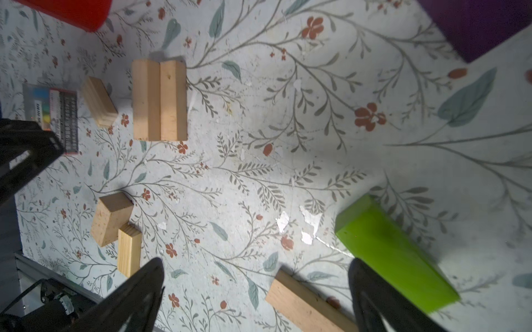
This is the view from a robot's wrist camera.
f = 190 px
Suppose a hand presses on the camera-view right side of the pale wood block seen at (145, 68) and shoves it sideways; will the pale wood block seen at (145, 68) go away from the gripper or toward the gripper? away from the gripper
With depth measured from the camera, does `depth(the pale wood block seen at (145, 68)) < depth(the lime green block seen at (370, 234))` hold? no
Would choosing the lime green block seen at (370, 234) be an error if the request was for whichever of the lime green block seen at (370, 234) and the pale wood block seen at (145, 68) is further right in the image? no
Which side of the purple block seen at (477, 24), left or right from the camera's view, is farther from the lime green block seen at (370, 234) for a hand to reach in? right
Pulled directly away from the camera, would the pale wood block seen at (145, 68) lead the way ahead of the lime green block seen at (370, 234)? yes
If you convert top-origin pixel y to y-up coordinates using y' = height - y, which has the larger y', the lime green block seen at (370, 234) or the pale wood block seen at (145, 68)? the pale wood block
